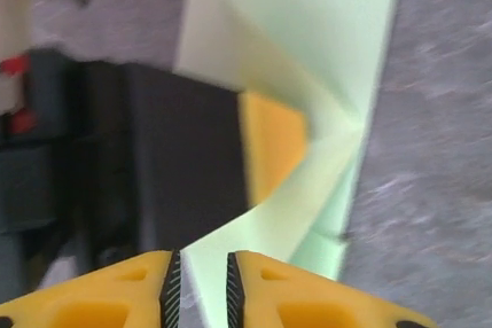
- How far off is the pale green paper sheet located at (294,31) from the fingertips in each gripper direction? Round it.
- Right: 3 centimeters, then up: 2 centimeters, then forward: 10 centimeters.
